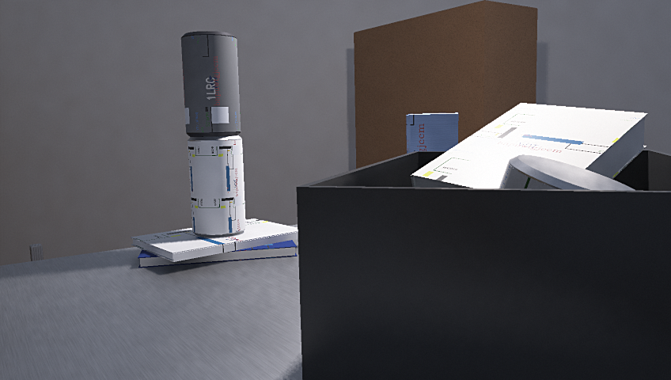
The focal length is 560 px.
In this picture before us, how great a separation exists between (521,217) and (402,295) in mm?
79

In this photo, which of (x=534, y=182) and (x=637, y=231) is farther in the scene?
(x=534, y=182)

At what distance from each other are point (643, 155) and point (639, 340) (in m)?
0.386

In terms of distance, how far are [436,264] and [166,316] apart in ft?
0.855

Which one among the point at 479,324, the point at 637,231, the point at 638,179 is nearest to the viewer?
the point at 637,231

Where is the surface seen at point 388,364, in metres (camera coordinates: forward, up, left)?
(0.326, -0.101, -0.031)

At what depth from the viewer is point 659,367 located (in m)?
0.280

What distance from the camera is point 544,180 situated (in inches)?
12.58

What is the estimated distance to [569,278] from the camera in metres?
0.289

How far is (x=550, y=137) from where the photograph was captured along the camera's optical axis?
49.4cm

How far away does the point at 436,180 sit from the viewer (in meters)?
0.465

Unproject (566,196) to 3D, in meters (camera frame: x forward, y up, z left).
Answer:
(0.285, -0.003, -0.117)

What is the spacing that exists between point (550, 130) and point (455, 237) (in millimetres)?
253

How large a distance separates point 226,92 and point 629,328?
50.7 centimetres

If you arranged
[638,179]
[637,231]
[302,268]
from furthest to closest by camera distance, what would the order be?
[638,179], [302,268], [637,231]

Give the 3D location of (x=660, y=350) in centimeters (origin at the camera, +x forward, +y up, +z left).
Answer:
(27.9, -8.0, -16.2)

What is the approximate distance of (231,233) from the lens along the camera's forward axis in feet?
2.242

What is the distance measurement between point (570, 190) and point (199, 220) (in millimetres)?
488

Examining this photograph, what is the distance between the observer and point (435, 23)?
2.398 metres

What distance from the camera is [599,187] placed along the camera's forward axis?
0.326m

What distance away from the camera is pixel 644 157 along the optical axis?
23.81 inches

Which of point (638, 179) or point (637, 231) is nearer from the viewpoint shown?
point (637, 231)
